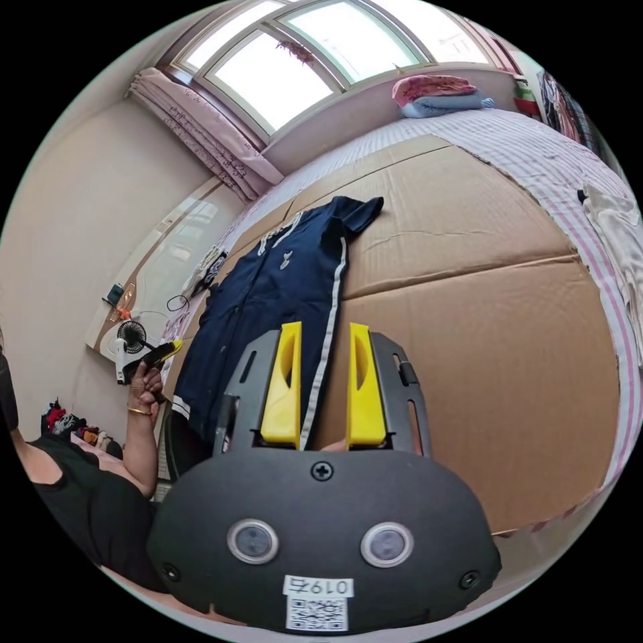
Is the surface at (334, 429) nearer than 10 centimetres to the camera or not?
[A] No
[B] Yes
A

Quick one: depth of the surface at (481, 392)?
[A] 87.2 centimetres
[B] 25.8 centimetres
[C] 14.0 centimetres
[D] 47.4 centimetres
C

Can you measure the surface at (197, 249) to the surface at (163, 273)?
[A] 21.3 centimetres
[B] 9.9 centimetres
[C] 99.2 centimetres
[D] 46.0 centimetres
D

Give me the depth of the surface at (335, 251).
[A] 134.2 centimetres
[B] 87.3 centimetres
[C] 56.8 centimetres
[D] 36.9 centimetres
D

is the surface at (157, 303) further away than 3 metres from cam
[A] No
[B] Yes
A

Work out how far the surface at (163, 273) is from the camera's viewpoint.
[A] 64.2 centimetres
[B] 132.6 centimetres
B

